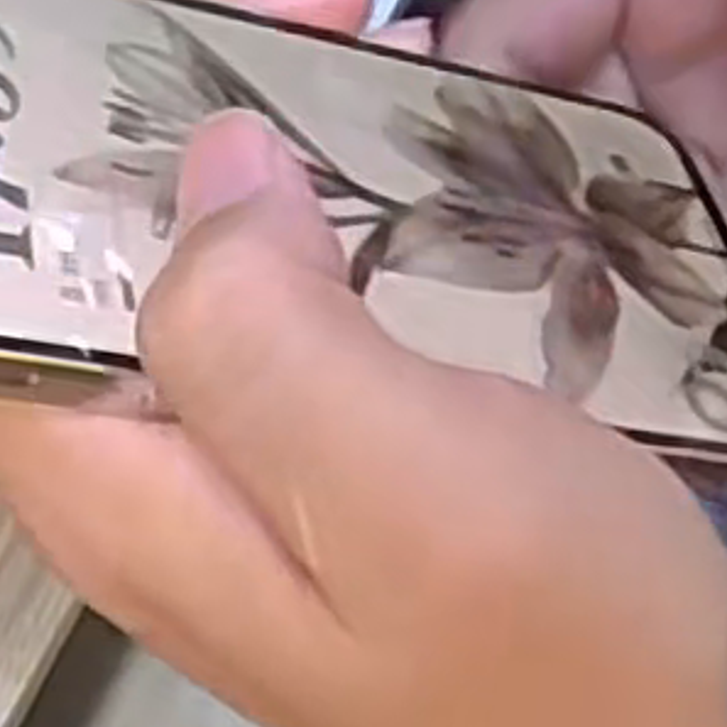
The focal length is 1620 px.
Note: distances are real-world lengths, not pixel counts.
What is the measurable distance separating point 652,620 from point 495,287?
0.182ft

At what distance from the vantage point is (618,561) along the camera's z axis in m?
0.186

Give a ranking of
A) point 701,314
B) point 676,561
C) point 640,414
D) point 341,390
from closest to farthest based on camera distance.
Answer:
point 341,390 → point 676,561 → point 640,414 → point 701,314

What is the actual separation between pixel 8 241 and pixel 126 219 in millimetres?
17

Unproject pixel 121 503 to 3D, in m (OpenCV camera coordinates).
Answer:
(-0.028, 0.016, 0.187)

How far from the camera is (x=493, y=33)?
269mm

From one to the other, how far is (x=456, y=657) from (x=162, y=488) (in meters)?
0.038

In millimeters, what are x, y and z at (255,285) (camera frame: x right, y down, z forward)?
(-11, -8, 172)

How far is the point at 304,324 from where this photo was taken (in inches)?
6.77

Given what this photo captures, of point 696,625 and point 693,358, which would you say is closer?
point 696,625

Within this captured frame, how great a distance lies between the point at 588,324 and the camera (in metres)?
0.228

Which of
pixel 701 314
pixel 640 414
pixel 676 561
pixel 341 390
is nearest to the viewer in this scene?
pixel 341 390

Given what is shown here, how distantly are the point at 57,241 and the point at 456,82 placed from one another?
8.8 cm

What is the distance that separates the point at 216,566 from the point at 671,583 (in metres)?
0.054

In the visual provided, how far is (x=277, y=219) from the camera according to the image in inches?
7.08

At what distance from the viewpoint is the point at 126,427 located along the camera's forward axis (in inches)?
7.30

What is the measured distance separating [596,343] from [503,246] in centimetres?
2.0

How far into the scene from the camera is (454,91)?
0.254 meters

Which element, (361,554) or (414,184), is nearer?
(361,554)

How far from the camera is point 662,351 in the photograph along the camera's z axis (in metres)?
0.233

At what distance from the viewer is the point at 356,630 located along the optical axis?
0.179m

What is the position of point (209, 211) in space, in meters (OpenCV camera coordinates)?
(-0.018, -0.018, 0.187)
